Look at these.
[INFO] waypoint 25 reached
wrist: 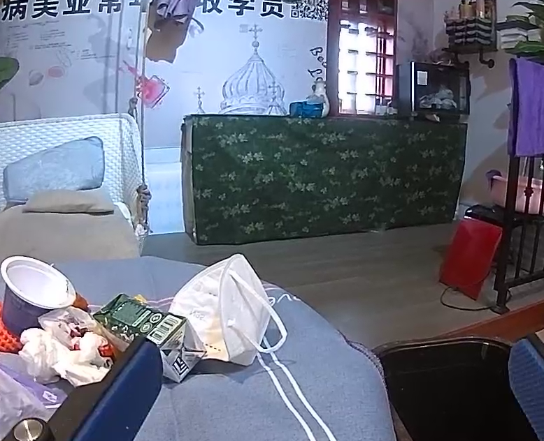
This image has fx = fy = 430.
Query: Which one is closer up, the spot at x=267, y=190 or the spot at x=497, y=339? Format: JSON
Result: {"estimate": "spot at x=497, y=339"}
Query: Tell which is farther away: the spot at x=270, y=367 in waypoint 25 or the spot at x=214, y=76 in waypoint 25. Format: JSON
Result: {"estimate": "spot at x=214, y=76 in waypoint 25"}
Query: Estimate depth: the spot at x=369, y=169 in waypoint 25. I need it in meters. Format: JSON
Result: {"estimate_m": 2.69}
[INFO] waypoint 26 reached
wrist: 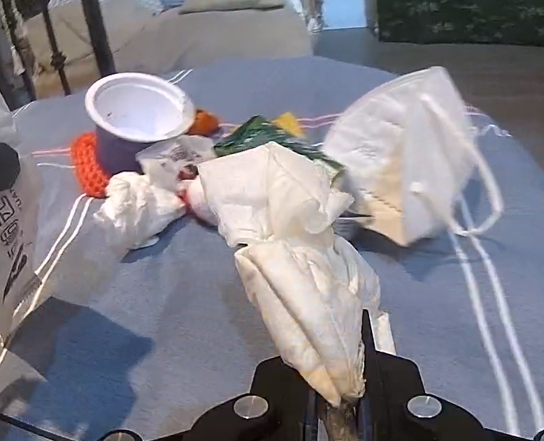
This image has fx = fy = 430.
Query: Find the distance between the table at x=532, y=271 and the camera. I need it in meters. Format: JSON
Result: {"estimate_m": 0.22}
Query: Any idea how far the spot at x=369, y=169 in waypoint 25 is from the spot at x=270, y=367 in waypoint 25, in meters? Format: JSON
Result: {"estimate_m": 2.42}
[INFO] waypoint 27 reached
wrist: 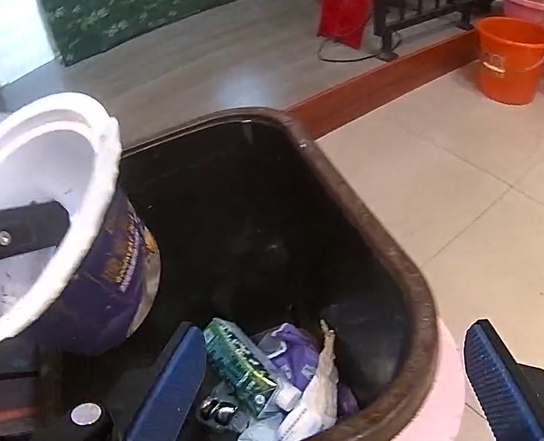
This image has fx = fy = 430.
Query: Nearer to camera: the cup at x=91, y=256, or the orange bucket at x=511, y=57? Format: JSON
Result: {"estimate": "cup"}
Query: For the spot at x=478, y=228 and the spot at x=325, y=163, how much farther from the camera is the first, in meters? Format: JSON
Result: {"estimate_m": 0.70}
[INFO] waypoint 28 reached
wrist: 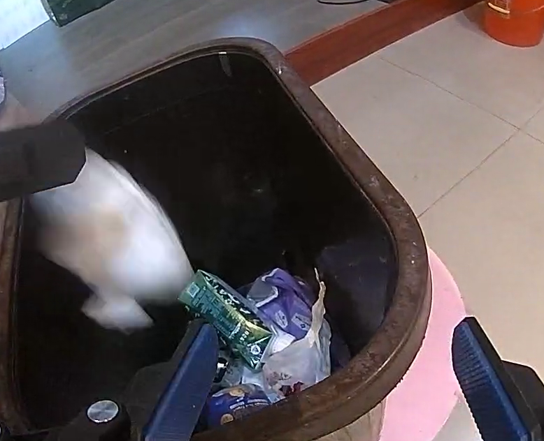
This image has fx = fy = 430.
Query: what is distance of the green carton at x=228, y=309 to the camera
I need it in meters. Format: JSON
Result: {"estimate_m": 0.45}
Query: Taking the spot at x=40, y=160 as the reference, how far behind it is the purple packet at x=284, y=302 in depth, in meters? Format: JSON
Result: {"estimate_m": 0.36}
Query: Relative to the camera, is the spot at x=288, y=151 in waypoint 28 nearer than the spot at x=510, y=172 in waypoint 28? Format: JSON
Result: {"estimate": true}
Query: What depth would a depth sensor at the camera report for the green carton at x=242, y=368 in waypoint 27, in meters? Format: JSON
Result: {"estimate_m": 0.46}
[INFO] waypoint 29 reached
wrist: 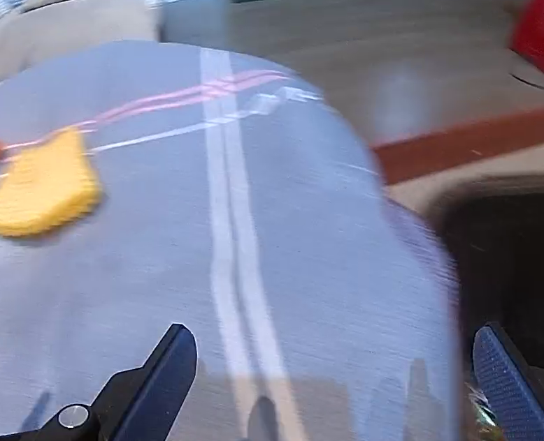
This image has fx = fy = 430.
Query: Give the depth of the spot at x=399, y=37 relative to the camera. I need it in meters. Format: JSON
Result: {"estimate_m": 1.54}
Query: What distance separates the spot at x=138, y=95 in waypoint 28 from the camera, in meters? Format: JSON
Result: {"estimate_m": 0.34}
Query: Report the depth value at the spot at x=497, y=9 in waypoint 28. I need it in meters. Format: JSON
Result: {"estimate_m": 1.19}
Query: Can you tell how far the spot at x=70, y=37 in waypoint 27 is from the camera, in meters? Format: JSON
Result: {"estimate_m": 1.95}
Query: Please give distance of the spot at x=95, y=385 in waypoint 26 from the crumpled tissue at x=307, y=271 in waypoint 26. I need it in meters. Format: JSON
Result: {"estimate_m": 0.18}
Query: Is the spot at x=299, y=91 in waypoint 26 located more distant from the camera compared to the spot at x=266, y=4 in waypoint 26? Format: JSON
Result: {"estimate": false}
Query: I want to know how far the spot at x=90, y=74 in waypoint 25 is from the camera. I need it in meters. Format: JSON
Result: {"estimate_m": 2.47}
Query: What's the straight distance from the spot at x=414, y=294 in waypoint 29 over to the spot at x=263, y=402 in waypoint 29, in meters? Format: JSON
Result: {"estimate_m": 0.08}
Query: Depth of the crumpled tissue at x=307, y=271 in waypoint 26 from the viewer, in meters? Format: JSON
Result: {"estimate_m": 0.11}
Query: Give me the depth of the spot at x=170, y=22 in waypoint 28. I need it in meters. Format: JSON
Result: {"estimate_m": 1.53}
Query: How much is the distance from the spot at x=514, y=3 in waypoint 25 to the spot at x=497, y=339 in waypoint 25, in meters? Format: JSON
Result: {"estimate_m": 2.77}
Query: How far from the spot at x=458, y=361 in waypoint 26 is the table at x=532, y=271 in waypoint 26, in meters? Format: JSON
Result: {"estimate_m": 0.08}
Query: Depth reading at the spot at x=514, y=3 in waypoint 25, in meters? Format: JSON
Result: {"estimate_m": 2.30}
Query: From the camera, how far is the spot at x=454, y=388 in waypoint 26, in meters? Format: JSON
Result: {"estimate_m": 0.18}
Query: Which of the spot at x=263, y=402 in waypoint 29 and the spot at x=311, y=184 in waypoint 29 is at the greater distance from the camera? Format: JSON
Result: {"estimate": "spot at x=311, y=184 in waypoint 29"}
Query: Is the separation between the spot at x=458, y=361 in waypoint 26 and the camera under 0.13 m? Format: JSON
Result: {"estimate": false}
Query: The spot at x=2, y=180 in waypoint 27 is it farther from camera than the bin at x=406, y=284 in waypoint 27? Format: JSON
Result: {"estimate": false}
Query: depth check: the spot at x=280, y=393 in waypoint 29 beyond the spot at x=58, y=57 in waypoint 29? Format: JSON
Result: {"estimate": false}
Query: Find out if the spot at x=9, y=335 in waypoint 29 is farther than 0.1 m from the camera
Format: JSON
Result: {"estimate": true}
